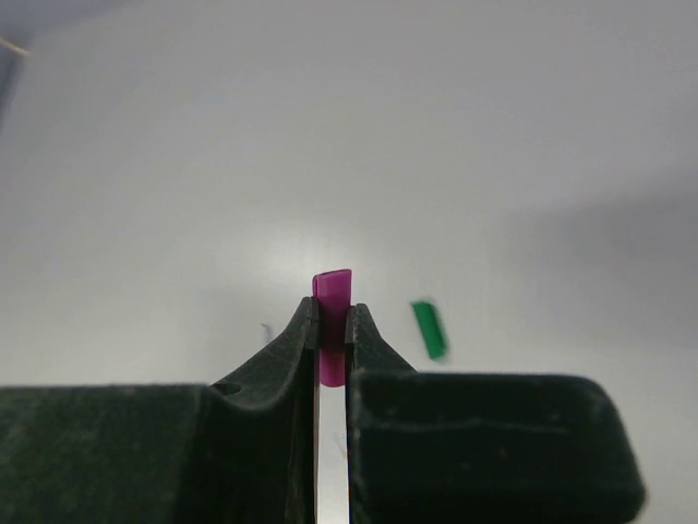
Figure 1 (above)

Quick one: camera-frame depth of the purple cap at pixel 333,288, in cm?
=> 13.9
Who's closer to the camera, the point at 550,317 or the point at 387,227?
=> point at 550,317
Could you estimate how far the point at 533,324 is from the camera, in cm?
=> 27.9
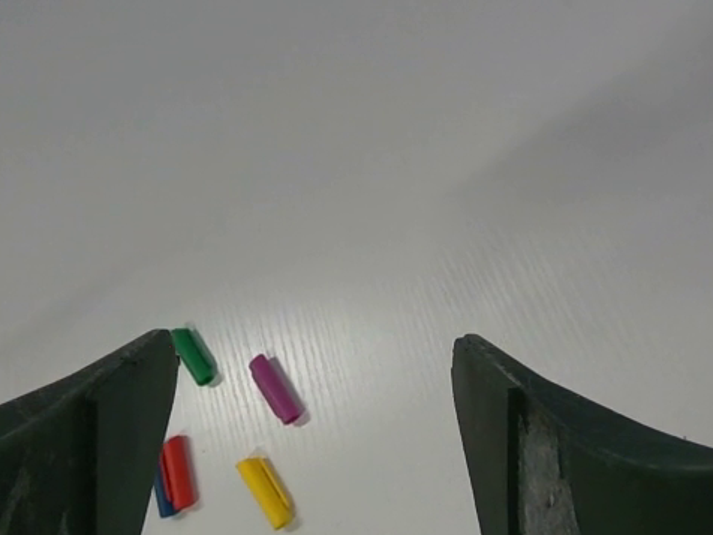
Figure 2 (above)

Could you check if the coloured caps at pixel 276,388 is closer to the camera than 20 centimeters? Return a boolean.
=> False
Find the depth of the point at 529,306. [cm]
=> 28.9
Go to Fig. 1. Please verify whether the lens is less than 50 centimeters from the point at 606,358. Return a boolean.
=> True
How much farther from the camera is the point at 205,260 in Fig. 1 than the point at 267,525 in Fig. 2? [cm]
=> 9.0
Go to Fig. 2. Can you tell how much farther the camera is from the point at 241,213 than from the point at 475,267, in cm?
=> 7.1
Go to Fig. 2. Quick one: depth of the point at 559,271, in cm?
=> 28.7
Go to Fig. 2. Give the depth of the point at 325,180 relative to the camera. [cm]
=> 35.5
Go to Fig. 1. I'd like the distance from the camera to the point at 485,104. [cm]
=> 33.7
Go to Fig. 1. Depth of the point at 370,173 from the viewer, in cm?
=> 36.2
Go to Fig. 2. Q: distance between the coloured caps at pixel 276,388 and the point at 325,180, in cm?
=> 12.6
